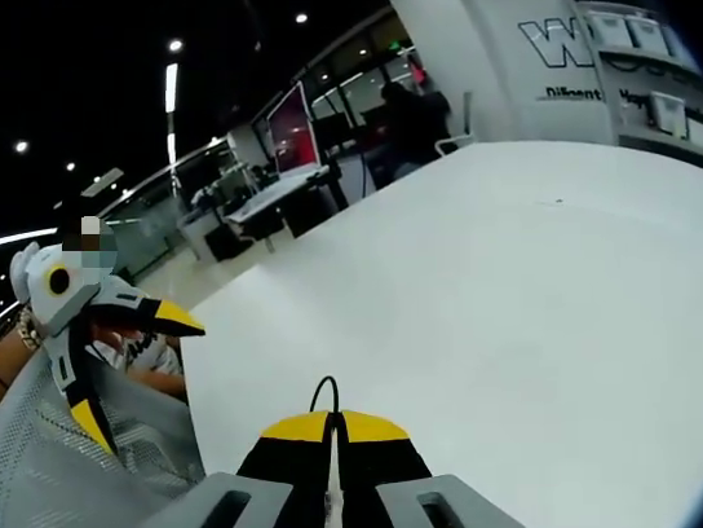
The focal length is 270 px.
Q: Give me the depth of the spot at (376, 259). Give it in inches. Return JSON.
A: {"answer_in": 15.4}
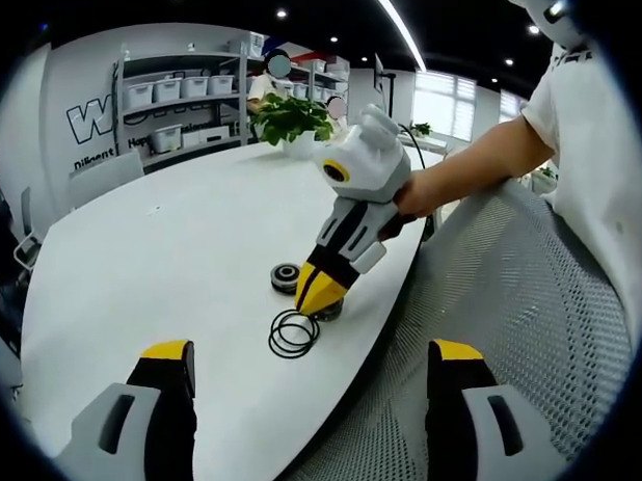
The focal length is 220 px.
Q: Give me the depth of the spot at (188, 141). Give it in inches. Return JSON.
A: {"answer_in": 79.0}
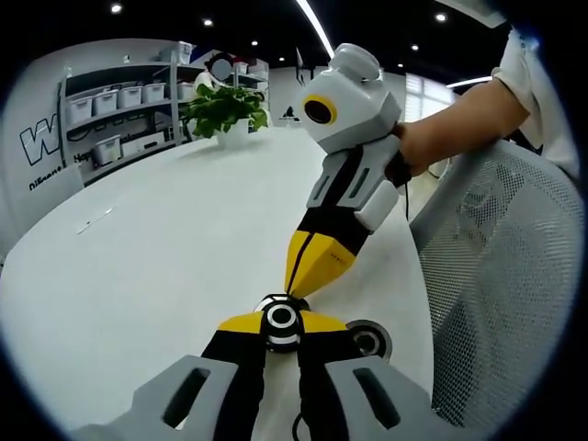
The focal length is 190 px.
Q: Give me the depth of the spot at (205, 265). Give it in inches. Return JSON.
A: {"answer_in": 7.5}
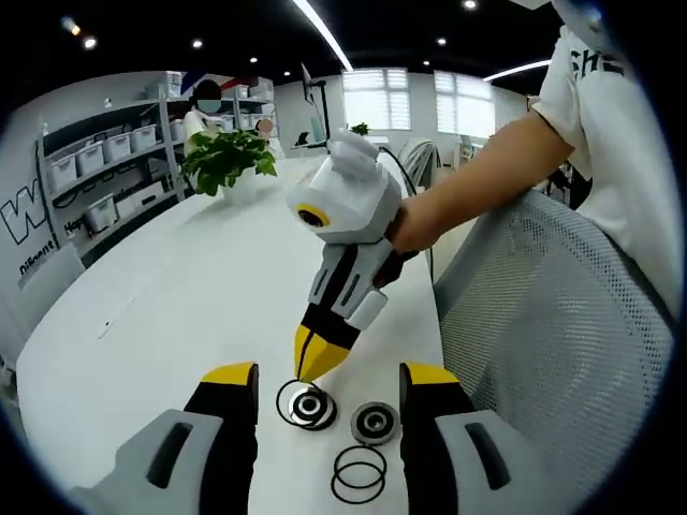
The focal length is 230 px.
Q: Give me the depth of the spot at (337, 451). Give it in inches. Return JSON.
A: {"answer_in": 5.8}
